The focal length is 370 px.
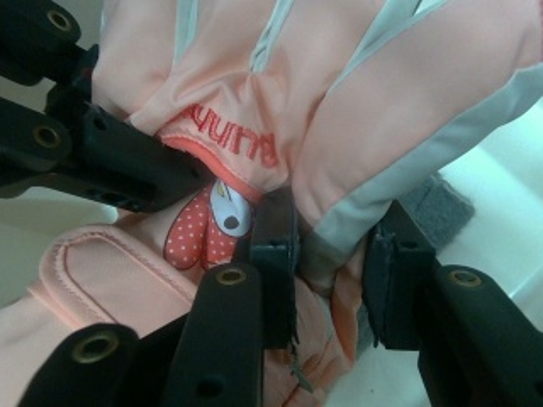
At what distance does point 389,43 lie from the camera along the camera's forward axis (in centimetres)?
6.5

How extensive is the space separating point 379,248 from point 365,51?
4.0cm

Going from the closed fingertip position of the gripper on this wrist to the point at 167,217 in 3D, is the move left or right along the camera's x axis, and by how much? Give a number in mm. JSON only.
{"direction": "left", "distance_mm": 40}

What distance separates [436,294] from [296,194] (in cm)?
3.5

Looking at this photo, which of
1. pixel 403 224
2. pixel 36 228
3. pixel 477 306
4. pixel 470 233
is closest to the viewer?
pixel 477 306

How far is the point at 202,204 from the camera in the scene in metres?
0.089

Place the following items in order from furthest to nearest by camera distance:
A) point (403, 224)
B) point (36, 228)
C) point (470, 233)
point (36, 228) → point (470, 233) → point (403, 224)

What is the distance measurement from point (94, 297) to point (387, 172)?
6.4 centimetres

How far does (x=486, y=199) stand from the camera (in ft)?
0.672

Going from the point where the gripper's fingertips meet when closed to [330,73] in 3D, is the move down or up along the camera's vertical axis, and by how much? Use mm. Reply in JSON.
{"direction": "up", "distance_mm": 32}

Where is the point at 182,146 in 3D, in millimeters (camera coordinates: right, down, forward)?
(-20, -13, 83)

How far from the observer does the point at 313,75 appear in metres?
0.073

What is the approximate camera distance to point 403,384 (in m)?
0.187

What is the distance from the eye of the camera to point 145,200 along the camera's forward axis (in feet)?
0.279

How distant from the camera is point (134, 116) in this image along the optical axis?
0.084 m

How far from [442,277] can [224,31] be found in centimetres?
6.5

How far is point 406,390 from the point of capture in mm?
186

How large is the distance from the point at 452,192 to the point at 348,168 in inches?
6.15

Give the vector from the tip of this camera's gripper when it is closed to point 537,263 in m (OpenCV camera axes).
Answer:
(0.131, 0.027, 0.081)

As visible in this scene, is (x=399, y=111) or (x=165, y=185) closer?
(x=399, y=111)

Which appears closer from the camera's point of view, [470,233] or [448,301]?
[448,301]

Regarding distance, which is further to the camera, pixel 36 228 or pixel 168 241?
pixel 36 228

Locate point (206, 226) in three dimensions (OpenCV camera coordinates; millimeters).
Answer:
(-15, 5, 88)

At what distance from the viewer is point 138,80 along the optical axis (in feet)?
0.294

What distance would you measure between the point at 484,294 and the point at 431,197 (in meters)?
0.145

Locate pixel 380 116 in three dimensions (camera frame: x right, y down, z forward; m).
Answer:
(0.020, -0.016, 0.065)

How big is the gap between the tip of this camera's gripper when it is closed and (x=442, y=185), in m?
0.120
